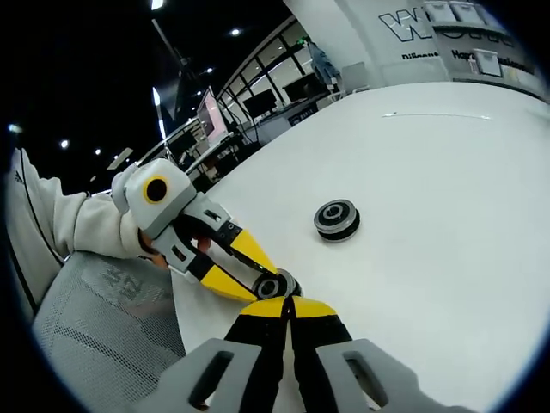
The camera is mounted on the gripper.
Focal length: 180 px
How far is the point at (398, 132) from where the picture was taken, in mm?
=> 260 millimeters or so.
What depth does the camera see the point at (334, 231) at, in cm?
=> Around 15.3 centimeters.
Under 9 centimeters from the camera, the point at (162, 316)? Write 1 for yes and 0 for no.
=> 0
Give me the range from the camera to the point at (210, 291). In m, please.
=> Roughly 0.195 meters from the viewpoint.
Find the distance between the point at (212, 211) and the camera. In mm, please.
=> Somewhere near 173 millimeters.
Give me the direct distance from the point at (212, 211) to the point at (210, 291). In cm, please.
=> The distance is about 10.1 centimeters.
